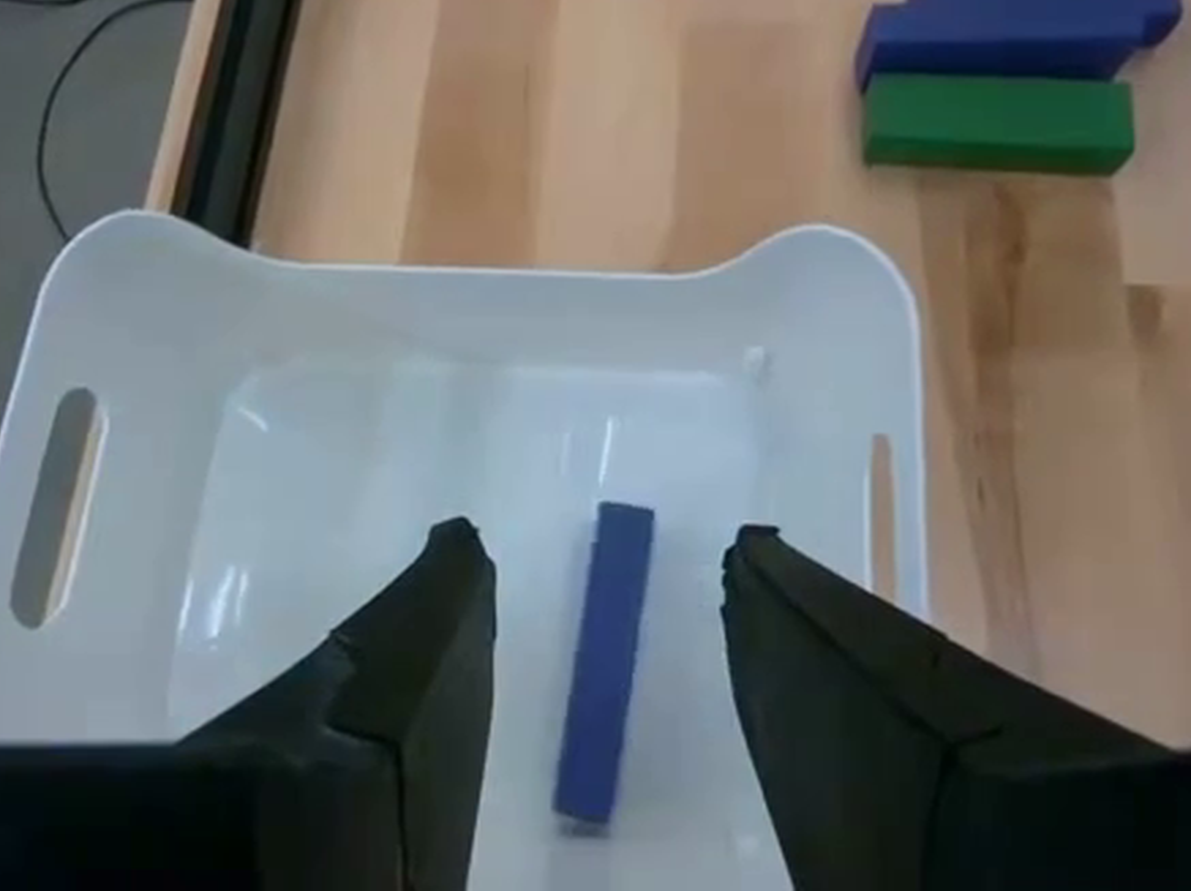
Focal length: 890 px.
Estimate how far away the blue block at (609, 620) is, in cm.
22.0
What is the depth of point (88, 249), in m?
0.206
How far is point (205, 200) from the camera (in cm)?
28.1
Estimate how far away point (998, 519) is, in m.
0.240
